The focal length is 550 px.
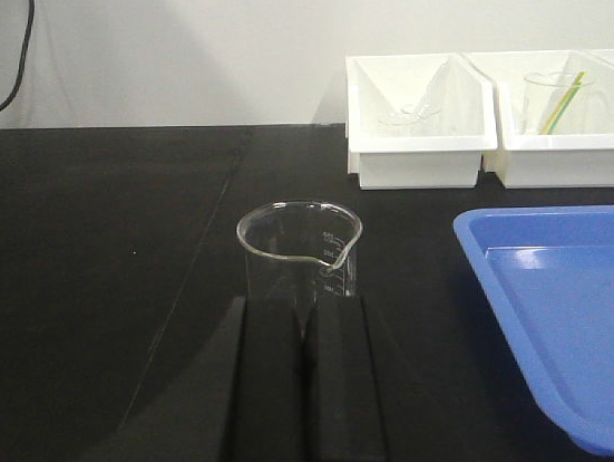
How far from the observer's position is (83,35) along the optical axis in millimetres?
814

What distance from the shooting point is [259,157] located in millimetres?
731

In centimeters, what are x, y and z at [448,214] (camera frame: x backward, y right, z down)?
(-55.8, 14.4, -1.7)

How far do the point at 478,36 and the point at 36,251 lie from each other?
644 mm

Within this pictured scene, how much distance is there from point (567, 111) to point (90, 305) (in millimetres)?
549

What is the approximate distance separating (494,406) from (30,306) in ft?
1.163

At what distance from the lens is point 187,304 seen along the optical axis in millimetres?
441

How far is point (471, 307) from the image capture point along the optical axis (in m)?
0.421

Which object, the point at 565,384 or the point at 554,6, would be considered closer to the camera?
the point at 565,384

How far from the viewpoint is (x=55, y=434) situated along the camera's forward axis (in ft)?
1.089

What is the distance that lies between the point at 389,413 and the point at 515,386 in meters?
0.302

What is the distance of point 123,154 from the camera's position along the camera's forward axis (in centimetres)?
76.1

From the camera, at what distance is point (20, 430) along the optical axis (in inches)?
13.24

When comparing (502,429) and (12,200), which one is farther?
(12,200)

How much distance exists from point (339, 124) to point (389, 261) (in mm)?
408

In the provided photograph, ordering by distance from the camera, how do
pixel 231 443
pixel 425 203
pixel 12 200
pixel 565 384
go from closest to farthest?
pixel 231 443 → pixel 565 384 → pixel 425 203 → pixel 12 200

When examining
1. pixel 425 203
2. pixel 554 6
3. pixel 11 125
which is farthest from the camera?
pixel 11 125

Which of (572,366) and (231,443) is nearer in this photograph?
(231,443)

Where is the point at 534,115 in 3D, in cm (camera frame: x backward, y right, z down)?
(-64.6, 26.9, -13.7)

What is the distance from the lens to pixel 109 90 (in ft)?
2.794

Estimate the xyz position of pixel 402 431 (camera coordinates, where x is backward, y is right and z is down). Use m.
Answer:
(-0.076, 0.013, 0.027)

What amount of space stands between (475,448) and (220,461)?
0.280 metres

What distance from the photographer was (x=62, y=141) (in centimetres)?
82.3
